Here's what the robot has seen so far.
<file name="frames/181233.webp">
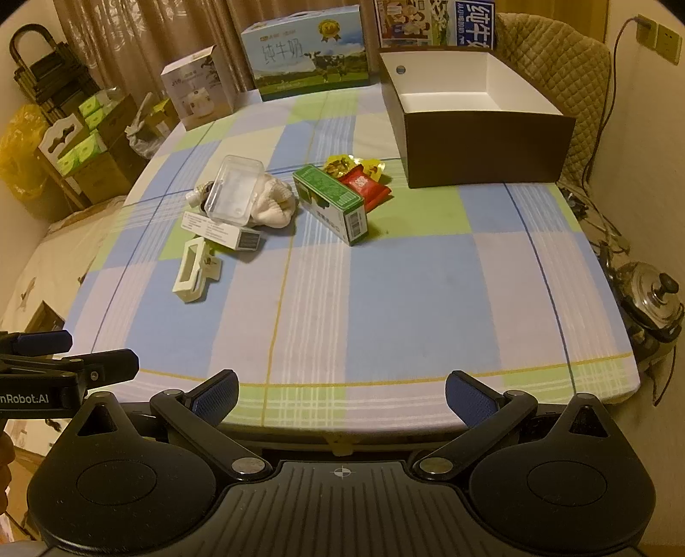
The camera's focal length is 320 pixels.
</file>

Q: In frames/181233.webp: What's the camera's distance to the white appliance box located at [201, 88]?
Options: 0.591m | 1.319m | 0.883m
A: 0.591m
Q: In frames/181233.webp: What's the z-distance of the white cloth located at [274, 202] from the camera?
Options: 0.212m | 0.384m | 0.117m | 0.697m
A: 0.384m
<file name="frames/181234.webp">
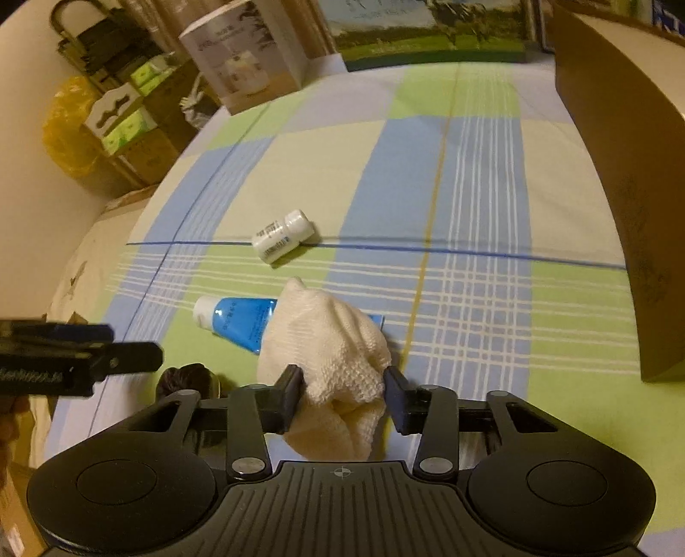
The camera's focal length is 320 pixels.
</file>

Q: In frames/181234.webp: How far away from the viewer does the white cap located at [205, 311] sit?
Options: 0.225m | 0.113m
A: 0.225m
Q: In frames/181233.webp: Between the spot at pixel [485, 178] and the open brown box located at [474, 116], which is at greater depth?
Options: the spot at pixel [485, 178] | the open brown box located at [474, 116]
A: the spot at pixel [485, 178]
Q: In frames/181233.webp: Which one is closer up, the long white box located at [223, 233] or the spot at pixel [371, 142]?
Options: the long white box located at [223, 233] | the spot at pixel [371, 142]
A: the long white box located at [223, 233]
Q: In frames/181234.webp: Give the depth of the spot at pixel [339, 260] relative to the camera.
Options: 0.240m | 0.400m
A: 0.240m
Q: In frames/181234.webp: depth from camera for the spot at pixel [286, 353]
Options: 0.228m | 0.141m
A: 0.141m
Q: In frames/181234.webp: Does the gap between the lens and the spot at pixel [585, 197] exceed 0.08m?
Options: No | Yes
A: Yes
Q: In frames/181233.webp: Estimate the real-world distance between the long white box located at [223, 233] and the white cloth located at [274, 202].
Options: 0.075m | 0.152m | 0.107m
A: 0.075m
